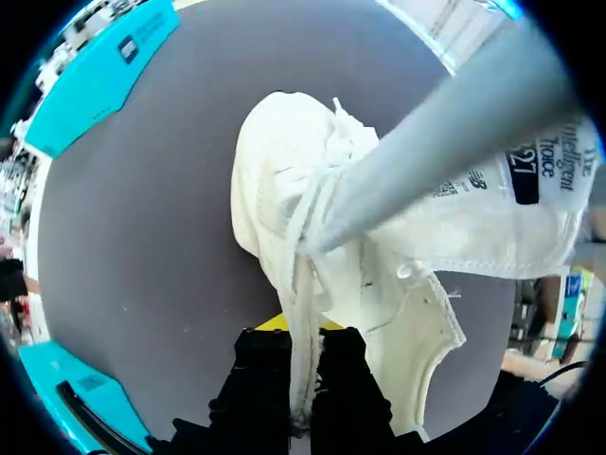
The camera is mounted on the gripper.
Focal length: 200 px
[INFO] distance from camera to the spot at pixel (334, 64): 21 centimeters
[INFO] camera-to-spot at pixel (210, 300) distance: 16 centimeters
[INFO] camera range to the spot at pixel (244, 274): 16 centimeters
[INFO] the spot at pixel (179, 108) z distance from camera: 18 centimeters
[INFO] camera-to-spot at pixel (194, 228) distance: 16 centimeters
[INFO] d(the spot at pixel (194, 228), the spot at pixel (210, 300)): 7 centimeters
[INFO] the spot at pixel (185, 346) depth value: 15 centimeters
